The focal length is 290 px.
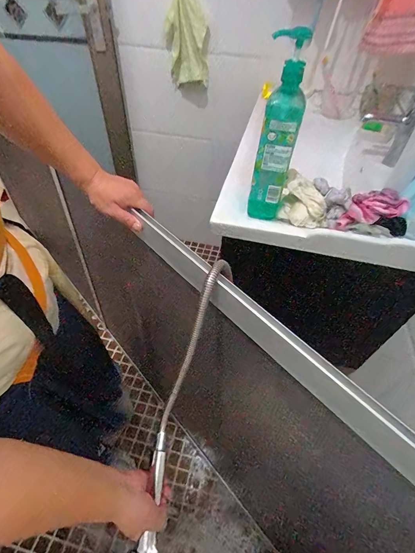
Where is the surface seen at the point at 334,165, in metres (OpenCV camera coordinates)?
(0.435, -0.378, 1.006)

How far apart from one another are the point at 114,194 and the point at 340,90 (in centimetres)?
99.0

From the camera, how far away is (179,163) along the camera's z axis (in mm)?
1451

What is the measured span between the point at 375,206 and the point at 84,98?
1196mm

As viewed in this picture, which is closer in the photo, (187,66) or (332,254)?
(332,254)

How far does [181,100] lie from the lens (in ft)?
3.949

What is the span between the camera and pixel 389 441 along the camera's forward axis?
11.31 inches

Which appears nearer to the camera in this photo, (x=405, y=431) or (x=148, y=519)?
(x=405, y=431)

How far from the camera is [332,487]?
1.440 feet

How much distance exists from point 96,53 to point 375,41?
0.935m

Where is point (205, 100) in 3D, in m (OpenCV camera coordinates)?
(-0.009, -0.723, 1.206)

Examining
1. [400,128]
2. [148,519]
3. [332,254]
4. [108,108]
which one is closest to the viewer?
[148,519]

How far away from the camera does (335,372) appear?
1.021ft

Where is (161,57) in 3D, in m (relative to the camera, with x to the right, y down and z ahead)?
(-0.176, -0.828, 1.114)

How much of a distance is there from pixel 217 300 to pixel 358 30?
0.941 metres

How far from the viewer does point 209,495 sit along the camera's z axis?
91.6 centimetres

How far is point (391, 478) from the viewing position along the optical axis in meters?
0.360

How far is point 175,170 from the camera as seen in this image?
1472 millimetres

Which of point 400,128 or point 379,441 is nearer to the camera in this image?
point 379,441

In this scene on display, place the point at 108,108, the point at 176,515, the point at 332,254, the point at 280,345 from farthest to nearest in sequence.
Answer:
the point at 108,108 → the point at 176,515 → the point at 332,254 → the point at 280,345

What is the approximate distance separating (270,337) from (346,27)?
1.099 m

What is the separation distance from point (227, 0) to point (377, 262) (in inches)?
37.83

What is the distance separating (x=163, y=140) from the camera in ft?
4.448
